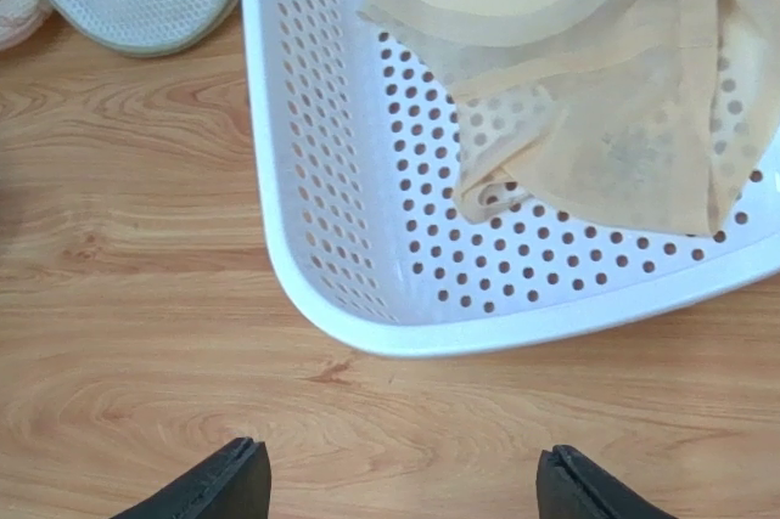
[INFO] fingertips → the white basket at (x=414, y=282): 249 mm
